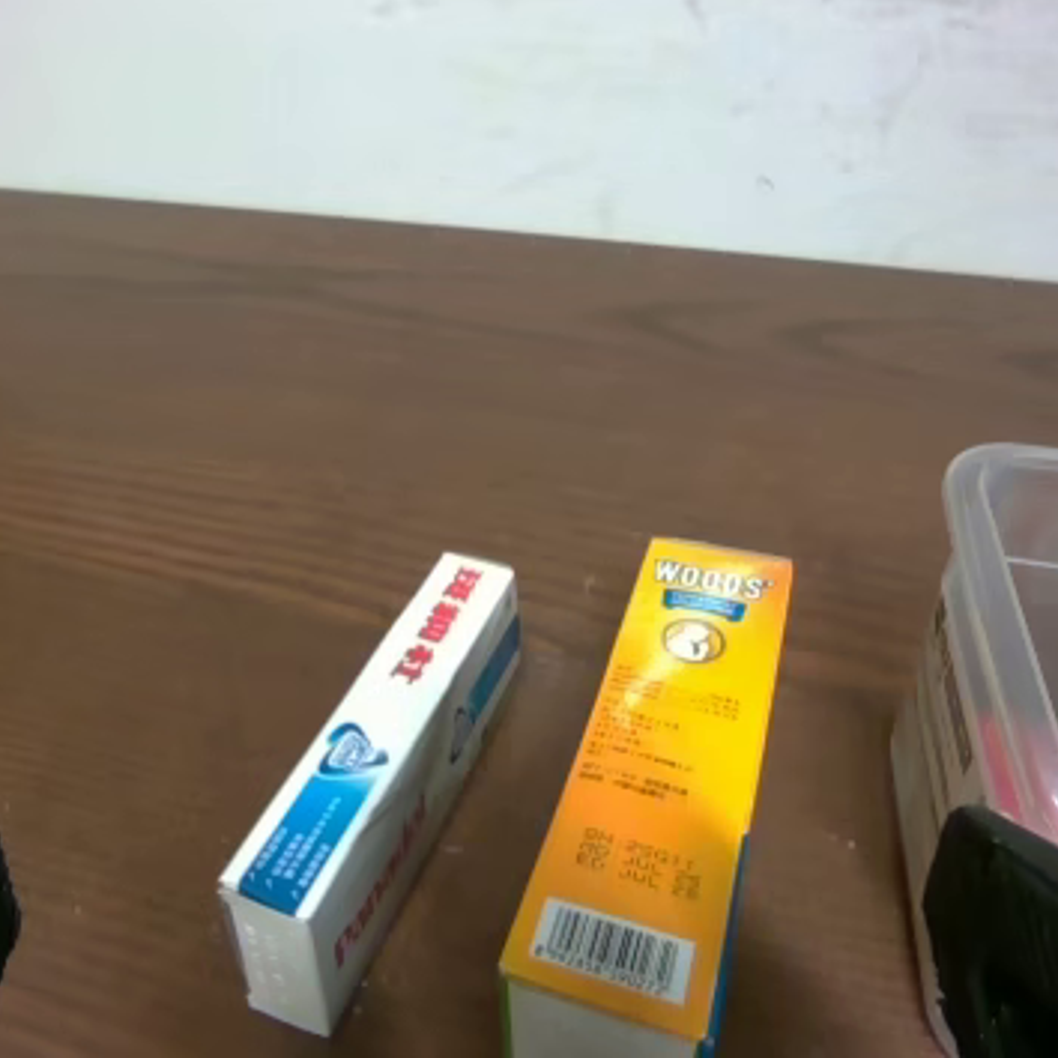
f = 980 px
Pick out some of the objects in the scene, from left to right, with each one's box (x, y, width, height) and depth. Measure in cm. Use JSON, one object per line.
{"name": "white and blue box", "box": [218, 553, 302, 481], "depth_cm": 20.3}
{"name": "yellow box", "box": [499, 538, 293, 520], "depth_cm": 19.0}

